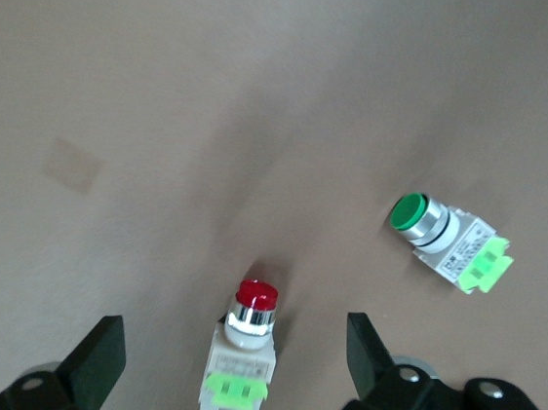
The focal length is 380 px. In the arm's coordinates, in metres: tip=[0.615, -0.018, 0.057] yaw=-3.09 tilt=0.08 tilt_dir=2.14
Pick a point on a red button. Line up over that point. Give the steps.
Red button: pixel (254, 327)
Where the gripper would land: (240, 266)
Offset right in the image ≈ 0.008 m
Offset up in the image ≈ -0.026 m
Image right, in the arm's axes = (cos(yaw), sin(yaw)) = (cos(-3.09), sin(-3.09)) = (-0.999, -0.052)
Image up, in the arm's axes = (-sin(yaw), cos(yaw)) = (0.052, -0.999)
Move = offset right × image right + offset up × image up = 0.008 × (-0.999, -0.052) + (-0.026) × (0.052, -0.999) = (-0.009, 0.026) m
Goal = tip + move = (0.615, -0.018) + (-0.009, 0.026) = (0.606, 0.008) m
Distance to move = √((-0.009)² + 0.026²) = 0.028 m
Lined up before the move (within 0.02 m)? 0.028 ≥ 0.02, so no
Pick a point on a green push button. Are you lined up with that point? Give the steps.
Green push button: pixel (445, 240)
Where the gripper would land: (240, 266)
Offset right in the image ≈ 0.113 m
Offset up in the image ≈ 0.020 m
Image right, in the arm's axes = (cos(yaw), sin(yaw)) = (cos(-3.09), sin(-3.09)) = (-0.999, -0.052)
Image up, in the arm's axes = (-sin(yaw), cos(yaw)) = (0.052, -0.999)
Move = offset right × image right + offset up × image up = 0.113 × (-0.999, -0.052) + 0.020 × (0.052, -0.999) = (-0.112, -0.026) m
Goal = tip + move = (0.615, -0.018) + (-0.112, -0.026) = (0.503, -0.044) m
Distance to move = √((-0.112)² + (-0.026)²) = 0.115 m
Lined up (within 0.02 m)? 0.115 ≥ 0.02, so no
